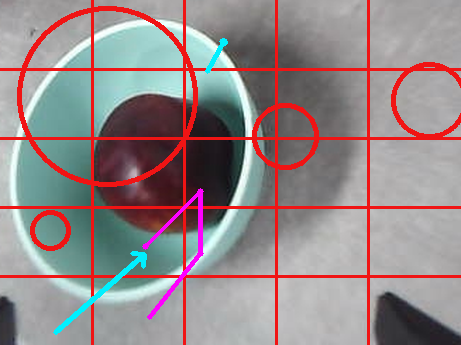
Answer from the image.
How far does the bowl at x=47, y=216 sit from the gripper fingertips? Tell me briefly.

Distance is 17.9 cm.

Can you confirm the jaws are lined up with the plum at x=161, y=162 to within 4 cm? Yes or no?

yes

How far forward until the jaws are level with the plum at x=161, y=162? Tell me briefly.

13.1 cm ahead.

